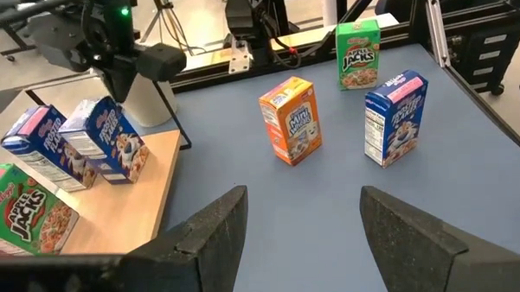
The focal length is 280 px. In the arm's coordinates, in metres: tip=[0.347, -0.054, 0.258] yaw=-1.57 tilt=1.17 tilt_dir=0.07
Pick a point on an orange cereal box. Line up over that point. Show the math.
Orange cereal box: pixel (287, 104)
Spot straight below the gripper: below the picture
Error right in the picture ≈ -0.021 m
Error up in the picture ≈ 0.253 m
Picture right, in the arm's axes = (cos(yaw), sin(yaw)) = (cos(-1.57), sin(-1.57)) = (0.001, -1.000)
Picture up, in the arm's axes = (-sin(yaw), cos(yaw)) = (1.000, 0.001)
Move = error right × picture right + error up × picture up = -0.021 × (0.001, -1.000) + 0.253 × (1.000, 0.001) = (0.253, 0.021) m
Target = tip + move = (0.347, -0.054) + (0.253, 0.021) = (0.600, -0.033) m
Length of the move = √(0.253² + 0.021²) = 0.254 m
Lined up to begin with (within 0.02 m)? 0.254 ≥ 0.02, so no
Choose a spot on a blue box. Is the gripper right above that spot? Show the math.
Blue box: pixel (394, 102)
Spot straight below the gripper: below the picture
Error right in the picture ≈ 0.111 m
Error up in the picture ≈ 0.220 m
Picture right, in the arm's axes = (cos(yaw), sin(yaw)) = (cos(-1.57), sin(-1.57)) = (0.001, -1.000)
Picture up, in the arm's axes = (-sin(yaw), cos(yaw)) = (1.000, 0.001)
Move = error right × picture right + error up × picture up = 0.111 × (0.001, -1.000) + 0.220 × (1.000, 0.001) = (0.220, -0.111) m
Target = tip + move = (0.347, -0.054) + (0.220, -0.111) = (0.567, -0.165) m
Length of the move = √(0.220² + (-0.111)²) = 0.246 m
Lined up (within 0.02 m)? 0.246 ≥ 0.02, so no
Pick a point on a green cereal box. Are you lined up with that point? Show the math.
Green cereal box: pixel (358, 34)
Spot straight below the gripper: below the picture
Error right in the picture ≈ 0.107 m
Error up in the picture ≈ 0.417 m
Picture right, in the arm's axes = (cos(yaw), sin(yaw)) = (cos(-1.57), sin(-1.57)) = (0.001, -1.000)
Picture up, in the arm's axes = (-sin(yaw), cos(yaw)) = (1.000, 0.001)
Move = error right × picture right + error up × picture up = 0.107 × (0.001, -1.000) + 0.417 × (1.000, 0.001) = (0.417, -0.107) m
Target = tip + move = (0.347, -0.054) + (0.417, -0.107) = (0.764, -0.161) m
Length of the move = √(0.417² + (-0.107)²) = 0.431 m
Lined up (within 0.02 m)? 0.431 ≥ 0.02, so no
